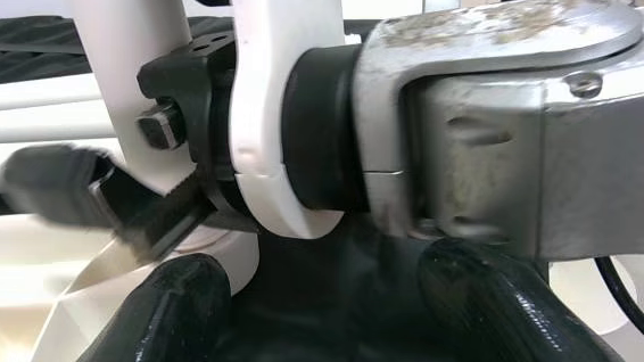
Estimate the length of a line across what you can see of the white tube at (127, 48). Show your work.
Actual size ~ 3.3 cm
Edges: (90, 62), (188, 28)
Apparent size = sqrt((188 - 90)**2 + (62 - 28)**2) = 104 px
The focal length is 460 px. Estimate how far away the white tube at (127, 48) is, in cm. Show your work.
Depth = focal length * actual size / apparent size = 460 * 3.3 / 104 = 14.6 cm
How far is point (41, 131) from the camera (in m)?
0.29
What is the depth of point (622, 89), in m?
0.08
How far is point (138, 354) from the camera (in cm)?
6.3
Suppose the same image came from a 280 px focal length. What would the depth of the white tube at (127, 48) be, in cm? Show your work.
Depth = focal length * actual size / apparent size = 280 * 3.3 / 104 = 8.9 cm
